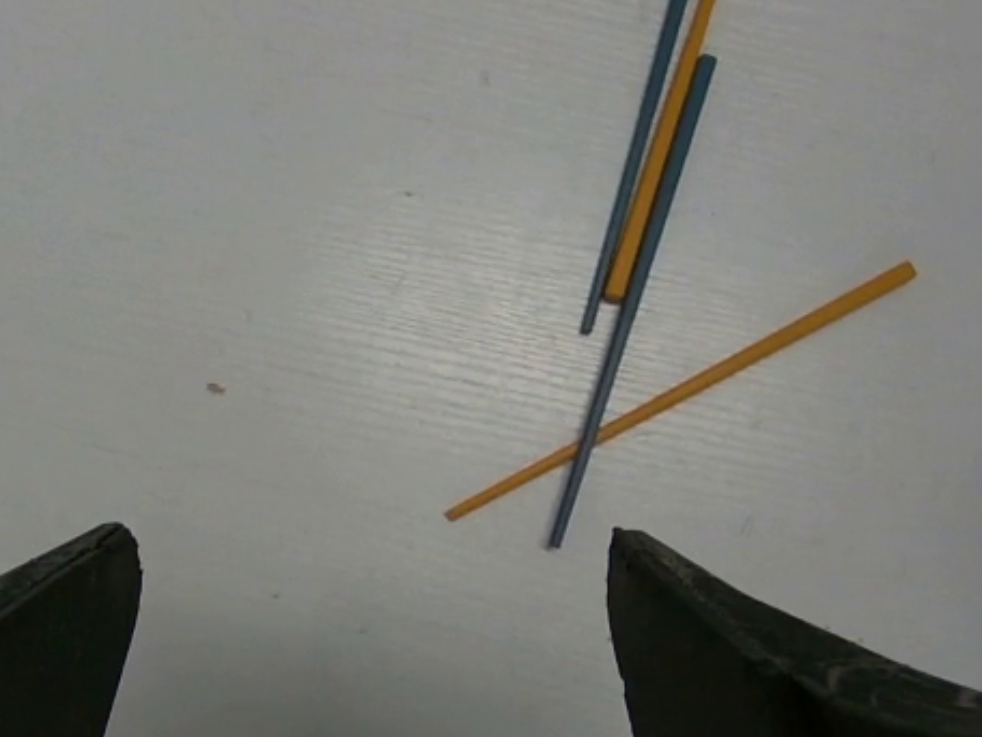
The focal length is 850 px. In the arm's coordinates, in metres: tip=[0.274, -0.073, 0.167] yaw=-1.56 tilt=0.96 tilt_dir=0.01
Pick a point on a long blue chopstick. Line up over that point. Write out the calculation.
Long blue chopstick: pixel (700, 82)
Going straight down, the gripper lands at: (389, 529)
Offset right in the image ≈ 0.114 m
Offset up in the image ≈ 0.162 m
Image right, in the arm's axes = (cos(yaw), sin(yaw)) = (cos(-1.56), sin(-1.56)) = (0.011, -1.000)
Image up, in the arm's axes = (-sin(yaw), cos(yaw)) = (1.000, 0.011)
Move = offset right × image right + offset up × image up = 0.114 × (0.011, -1.000) + 0.162 × (1.000, 0.011) = (0.163, -0.112) m
Goal = tip + move = (0.274, -0.073) + (0.163, -0.112) = (0.437, -0.185) m
Distance to move = √(0.163² + (-0.112)²) = 0.198 m
Already lined up (within 0.02 m)? 0.198 ≥ 0.02, so no
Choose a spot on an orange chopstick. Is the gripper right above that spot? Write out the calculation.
Orange chopstick: pixel (901, 272)
Going straight down, the gripper lands at: (389, 529)
Offset right in the image ≈ 0.183 m
Offset up in the image ≈ 0.092 m
Image right, in the arm's axes = (cos(yaw), sin(yaw)) = (cos(-1.56), sin(-1.56)) = (0.011, -1.000)
Image up, in the arm's axes = (-sin(yaw), cos(yaw)) = (1.000, 0.011)
Move = offset right × image right + offset up × image up = 0.183 × (0.011, -1.000) + 0.092 × (1.000, 0.011) = (0.094, -0.182) m
Goal = tip + move = (0.274, -0.073) + (0.094, -0.182) = (0.368, -0.255) m
Distance to move = √(0.094² + (-0.182)²) = 0.205 m
Lined up (within 0.02 m)? 0.205 ≥ 0.02, so no
